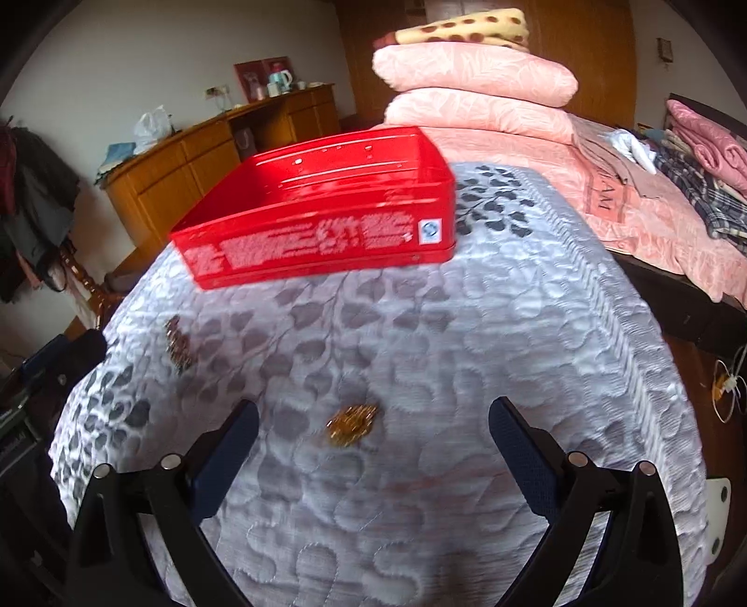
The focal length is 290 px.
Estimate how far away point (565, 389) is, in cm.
13.4
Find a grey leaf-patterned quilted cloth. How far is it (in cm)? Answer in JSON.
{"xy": [416, 515], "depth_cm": 10.7}
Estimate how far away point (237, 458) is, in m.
0.082
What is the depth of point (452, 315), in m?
0.184
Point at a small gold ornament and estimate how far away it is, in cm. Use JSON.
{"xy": [351, 424], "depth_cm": 14.1}
